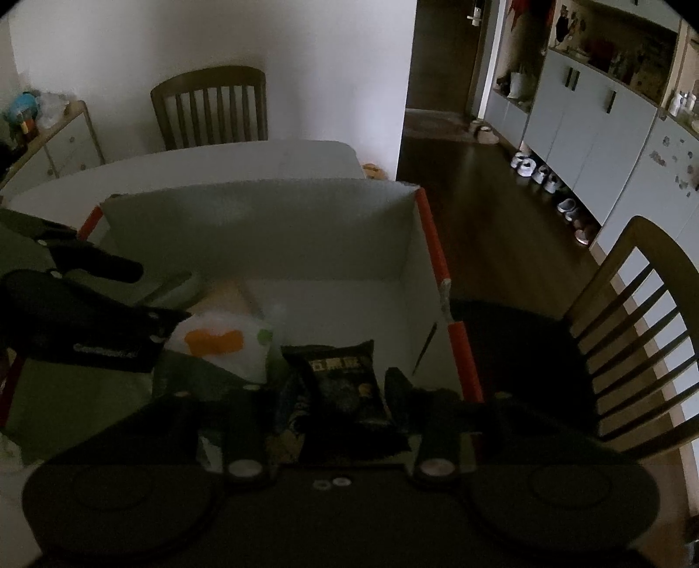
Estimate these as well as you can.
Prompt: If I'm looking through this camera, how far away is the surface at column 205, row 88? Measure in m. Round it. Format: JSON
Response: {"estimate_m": 0.90}

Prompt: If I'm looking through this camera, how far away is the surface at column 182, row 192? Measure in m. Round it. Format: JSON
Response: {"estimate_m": 0.22}

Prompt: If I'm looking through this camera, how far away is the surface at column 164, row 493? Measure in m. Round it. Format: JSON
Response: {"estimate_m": 0.04}

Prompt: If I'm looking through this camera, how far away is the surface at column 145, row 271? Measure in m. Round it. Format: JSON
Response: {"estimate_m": 0.28}

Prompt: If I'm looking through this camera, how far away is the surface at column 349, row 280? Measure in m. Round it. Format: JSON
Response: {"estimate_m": 0.30}

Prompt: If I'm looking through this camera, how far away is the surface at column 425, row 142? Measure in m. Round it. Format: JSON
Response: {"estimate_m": 2.15}

